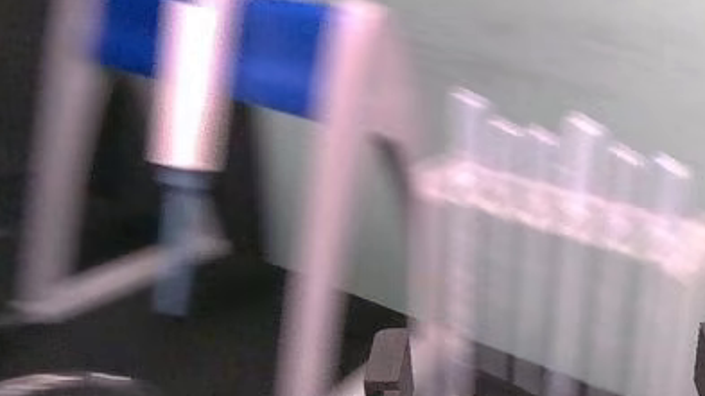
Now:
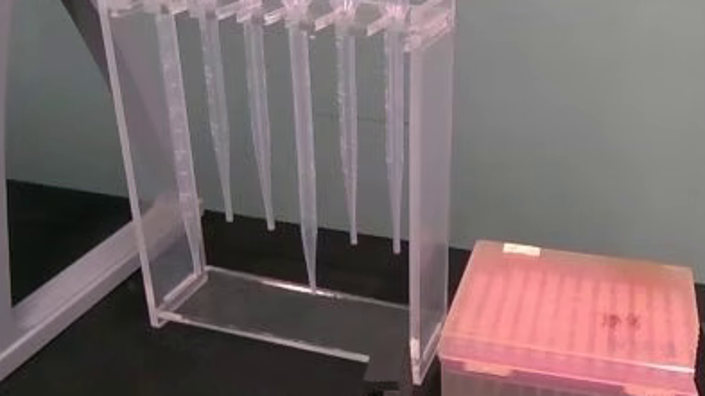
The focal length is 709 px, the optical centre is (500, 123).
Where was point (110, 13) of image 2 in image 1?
[421, 195]
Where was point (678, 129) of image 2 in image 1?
out of view
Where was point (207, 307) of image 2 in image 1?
out of view
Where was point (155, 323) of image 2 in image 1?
out of view
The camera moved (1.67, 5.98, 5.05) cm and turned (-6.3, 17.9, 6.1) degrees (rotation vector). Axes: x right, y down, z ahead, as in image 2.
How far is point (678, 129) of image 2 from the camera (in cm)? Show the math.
Match in image 1: out of view, so can't triangulate
Estimated depth ≈ 71.1 cm
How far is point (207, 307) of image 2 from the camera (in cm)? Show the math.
Match in image 1: out of view, so can't triangulate
Estimated depth ≈ 39.1 cm
